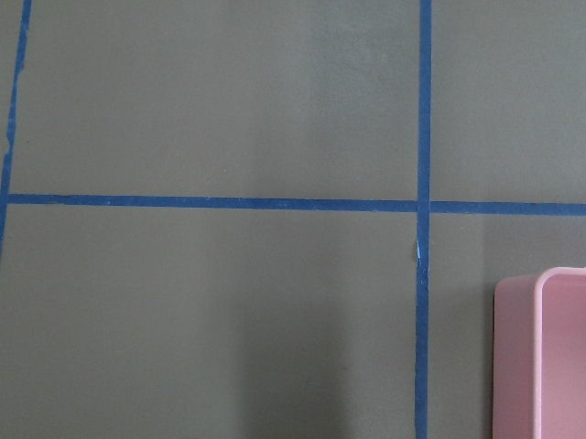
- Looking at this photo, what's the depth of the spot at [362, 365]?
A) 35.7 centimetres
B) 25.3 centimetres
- A)
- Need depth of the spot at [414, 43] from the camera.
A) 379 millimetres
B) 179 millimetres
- A)
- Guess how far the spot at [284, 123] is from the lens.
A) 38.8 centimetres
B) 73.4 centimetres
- A)
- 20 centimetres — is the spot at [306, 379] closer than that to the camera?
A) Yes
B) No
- B)
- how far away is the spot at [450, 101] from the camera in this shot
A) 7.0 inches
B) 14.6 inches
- B)
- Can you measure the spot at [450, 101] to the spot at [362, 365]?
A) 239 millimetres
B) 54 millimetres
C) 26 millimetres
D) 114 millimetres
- A)
